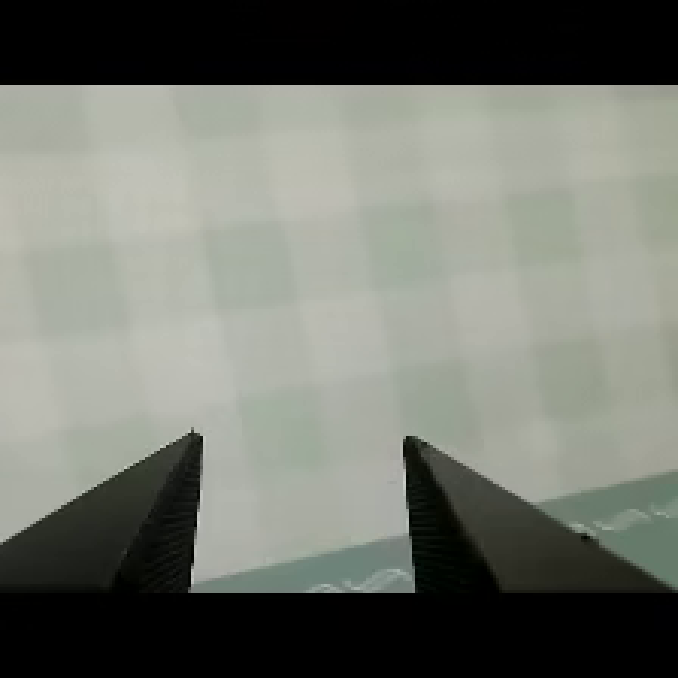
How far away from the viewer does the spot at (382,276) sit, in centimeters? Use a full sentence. The spot at (382,276) lies at roughly 35 cm from the camera.
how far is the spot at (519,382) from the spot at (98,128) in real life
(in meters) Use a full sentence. The distance separating the spot at (98,128) and the spot at (519,382) is roughly 0.24 m.
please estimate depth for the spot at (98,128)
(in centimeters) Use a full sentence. The spot at (98,128) lies at roughly 32 cm from the camera.
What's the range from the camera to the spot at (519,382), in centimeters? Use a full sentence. The distance from the camera to the spot at (519,382) is 37 cm.
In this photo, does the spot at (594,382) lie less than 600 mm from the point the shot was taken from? yes
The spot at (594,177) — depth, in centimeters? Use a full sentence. Seen from the camera, the spot at (594,177) lies at a depth of 38 cm.
